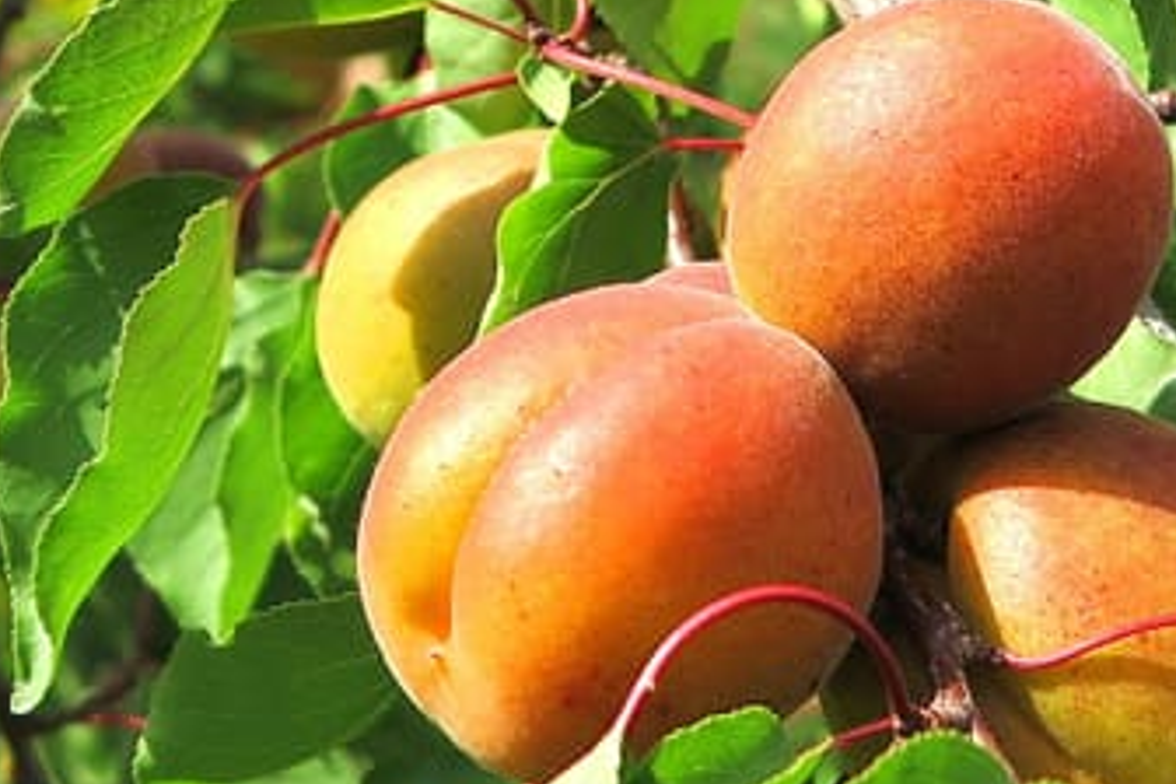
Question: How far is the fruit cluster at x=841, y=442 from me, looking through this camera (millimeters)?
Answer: 393 mm, roughly.

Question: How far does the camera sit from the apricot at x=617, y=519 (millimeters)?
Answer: Roughly 383 mm.

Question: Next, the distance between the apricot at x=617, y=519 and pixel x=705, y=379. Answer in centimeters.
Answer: Close to 1.5 cm.

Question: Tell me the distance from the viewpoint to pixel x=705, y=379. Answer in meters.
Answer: About 0.389 m.

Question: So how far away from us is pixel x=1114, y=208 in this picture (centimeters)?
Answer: That's 40.1 cm.

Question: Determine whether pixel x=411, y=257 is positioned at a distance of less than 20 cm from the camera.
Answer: No

